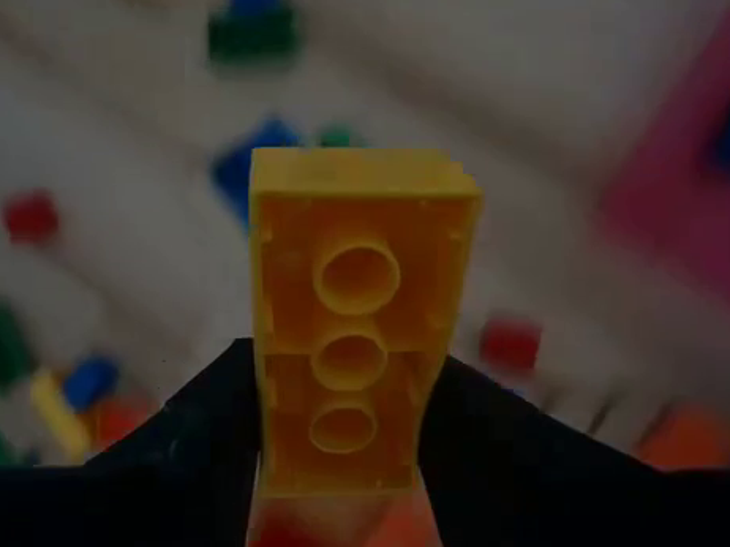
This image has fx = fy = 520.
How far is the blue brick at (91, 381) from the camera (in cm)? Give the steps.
Real size ≈ 3.0 cm
Edges: (79, 365), (102, 397)
Apparent size = √((102 - 79)² + (397 - 365)²) = 39 px
Distance = focal length × real size / apparent size = 520 × 3.0 / 39 = 40.0 cm
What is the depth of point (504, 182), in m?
0.36
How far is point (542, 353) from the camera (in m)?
0.36
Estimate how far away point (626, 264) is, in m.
0.35
